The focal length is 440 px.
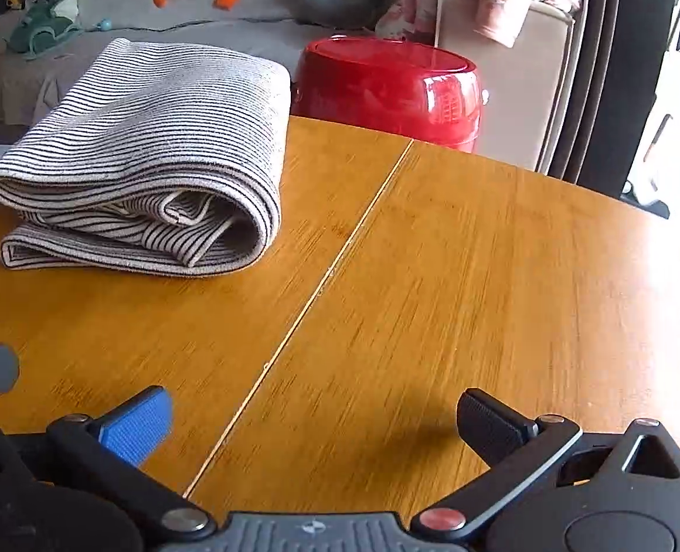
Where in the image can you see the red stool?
(390,87)

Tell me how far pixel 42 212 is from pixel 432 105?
42.3cm

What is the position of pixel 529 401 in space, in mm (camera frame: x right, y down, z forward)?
(78, 51, 163)

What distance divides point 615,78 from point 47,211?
1.258 meters

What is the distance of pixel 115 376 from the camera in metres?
0.158

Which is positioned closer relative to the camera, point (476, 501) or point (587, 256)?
point (476, 501)

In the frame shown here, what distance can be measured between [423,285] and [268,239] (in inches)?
3.08

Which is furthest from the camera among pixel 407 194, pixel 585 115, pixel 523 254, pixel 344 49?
pixel 585 115

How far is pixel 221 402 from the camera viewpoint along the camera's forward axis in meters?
0.155

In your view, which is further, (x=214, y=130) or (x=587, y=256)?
(x=587, y=256)

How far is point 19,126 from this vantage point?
3.726 ft

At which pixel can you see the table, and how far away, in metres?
(484,273), 0.222 metres

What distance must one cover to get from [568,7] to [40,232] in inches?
36.61

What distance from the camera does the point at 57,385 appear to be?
0.150 metres

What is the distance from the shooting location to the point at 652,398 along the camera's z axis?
0.163m

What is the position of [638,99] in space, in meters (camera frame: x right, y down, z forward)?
(0.882, -0.518, 0.983)

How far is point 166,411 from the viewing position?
129mm

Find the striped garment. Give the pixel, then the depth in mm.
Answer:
[156, 149], 180 mm

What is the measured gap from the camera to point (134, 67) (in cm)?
25.6

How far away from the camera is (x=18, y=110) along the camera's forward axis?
3.609 ft
